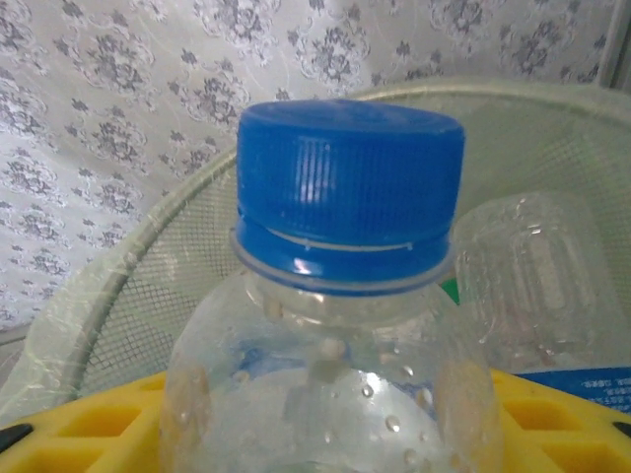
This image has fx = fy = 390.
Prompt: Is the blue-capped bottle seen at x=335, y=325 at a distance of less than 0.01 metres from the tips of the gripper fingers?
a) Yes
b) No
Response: b)

